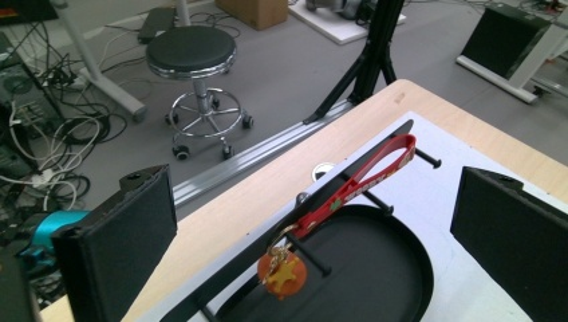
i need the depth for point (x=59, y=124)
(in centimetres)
About 128cm.

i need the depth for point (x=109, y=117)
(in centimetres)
About 138cm.

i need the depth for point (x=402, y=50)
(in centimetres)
About 197cm.

